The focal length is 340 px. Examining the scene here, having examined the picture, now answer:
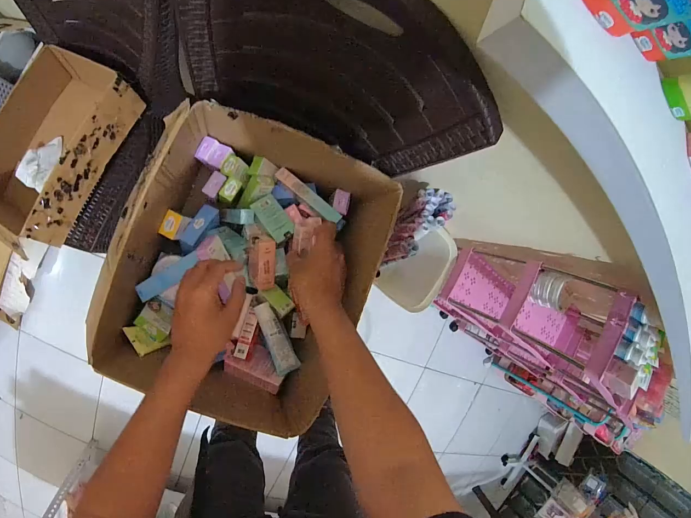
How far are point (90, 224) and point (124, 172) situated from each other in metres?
0.130

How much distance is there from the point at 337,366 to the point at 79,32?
0.735m

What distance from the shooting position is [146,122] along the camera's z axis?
562 millimetres

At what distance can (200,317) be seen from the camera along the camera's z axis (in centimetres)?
36.1

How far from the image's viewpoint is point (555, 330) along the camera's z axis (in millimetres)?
831

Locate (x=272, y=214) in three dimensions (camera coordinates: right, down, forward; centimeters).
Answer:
(-12.0, -7.6, 55.4)

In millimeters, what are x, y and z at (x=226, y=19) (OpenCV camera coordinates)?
(-120, -289, 309)

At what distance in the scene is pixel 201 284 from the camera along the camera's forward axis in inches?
14.70

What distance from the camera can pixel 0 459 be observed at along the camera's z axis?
671 mm

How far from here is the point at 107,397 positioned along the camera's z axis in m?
0.974

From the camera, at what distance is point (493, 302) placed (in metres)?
1.066

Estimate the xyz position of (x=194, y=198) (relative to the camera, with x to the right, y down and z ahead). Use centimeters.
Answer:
(-29.8, -12.6, 62.3)

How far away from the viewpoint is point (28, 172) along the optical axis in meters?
0.432

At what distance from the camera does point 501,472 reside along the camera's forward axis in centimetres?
174.7

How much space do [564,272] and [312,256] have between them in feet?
1.966

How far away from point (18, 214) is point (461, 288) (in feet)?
3.845
